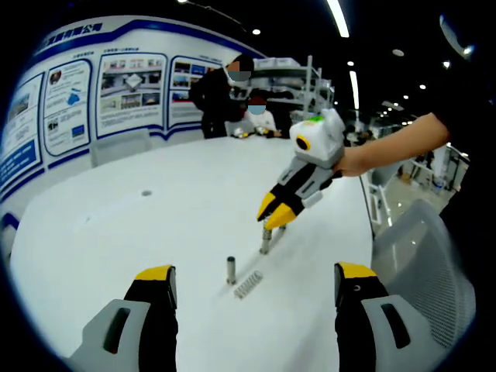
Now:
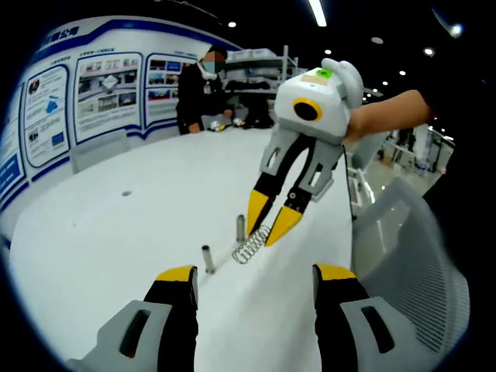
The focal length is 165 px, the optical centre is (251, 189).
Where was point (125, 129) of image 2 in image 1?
[148, 128]
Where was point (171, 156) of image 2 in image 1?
[194, 159]
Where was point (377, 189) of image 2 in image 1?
[394, 206]
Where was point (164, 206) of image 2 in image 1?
[186, 210]
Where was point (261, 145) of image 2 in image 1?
[284, 155]
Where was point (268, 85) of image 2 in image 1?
[292, 95]
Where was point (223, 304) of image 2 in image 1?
[241, 315]
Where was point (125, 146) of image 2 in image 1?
[147, 144]
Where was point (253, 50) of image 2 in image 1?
[277, 59]
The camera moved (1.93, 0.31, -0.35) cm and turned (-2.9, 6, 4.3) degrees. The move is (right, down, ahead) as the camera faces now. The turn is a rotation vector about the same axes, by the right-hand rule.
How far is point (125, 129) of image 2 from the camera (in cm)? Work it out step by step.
Match in image 1: (148, 128)
Lens distortion: too large to triangulate
Depth by eye: about 154.7 cm
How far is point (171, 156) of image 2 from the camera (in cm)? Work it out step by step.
Match in image 1: (194, 159)
Lens distortion: too large to triangulate
Depth by eye: about 71.7 cm
